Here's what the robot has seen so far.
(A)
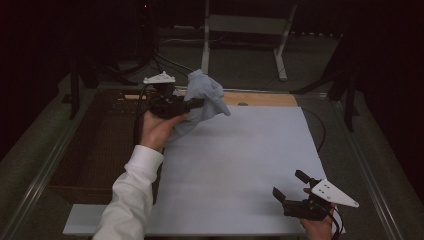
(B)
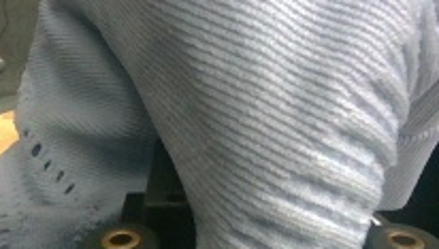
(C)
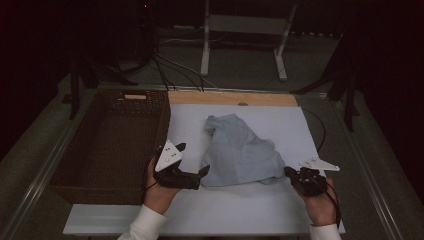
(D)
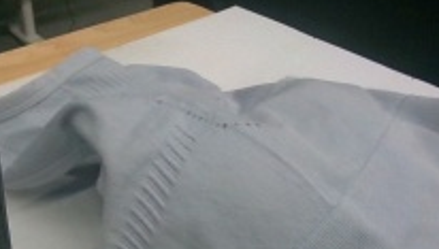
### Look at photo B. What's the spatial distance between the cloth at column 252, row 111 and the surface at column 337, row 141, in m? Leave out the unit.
0.013

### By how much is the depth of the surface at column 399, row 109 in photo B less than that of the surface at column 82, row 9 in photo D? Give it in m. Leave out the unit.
2.089

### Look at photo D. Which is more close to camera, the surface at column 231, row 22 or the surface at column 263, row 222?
surface at column 263, row 222

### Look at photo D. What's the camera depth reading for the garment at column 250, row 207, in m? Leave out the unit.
0.209

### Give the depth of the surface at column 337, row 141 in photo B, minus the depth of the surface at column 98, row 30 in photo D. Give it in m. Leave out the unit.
-0.516

